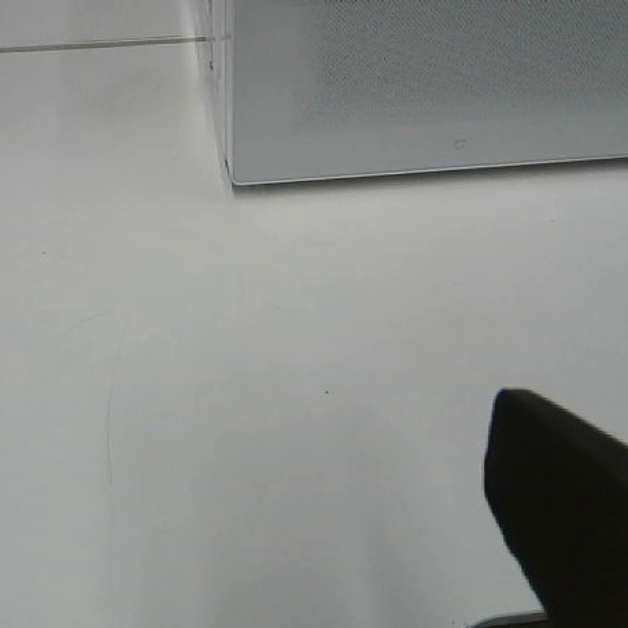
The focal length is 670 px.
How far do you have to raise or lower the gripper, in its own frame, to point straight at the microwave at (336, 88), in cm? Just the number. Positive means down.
-4.2
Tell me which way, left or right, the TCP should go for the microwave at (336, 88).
right
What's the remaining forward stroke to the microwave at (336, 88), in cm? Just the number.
38.6
